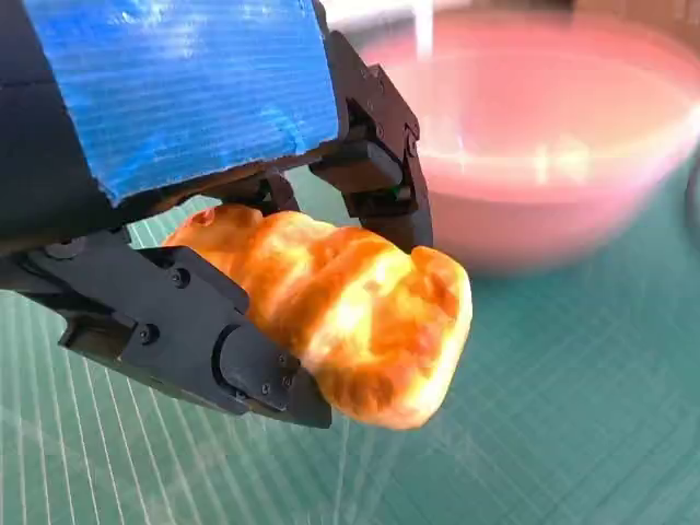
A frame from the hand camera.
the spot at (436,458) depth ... 7 in.
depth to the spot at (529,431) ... 8 in.
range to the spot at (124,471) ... 8 in.
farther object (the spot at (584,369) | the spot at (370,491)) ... The spot at (584,369).
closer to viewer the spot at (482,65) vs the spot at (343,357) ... The spot at (343,357).
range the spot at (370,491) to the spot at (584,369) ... 5 in.
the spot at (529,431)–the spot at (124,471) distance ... 7 in.
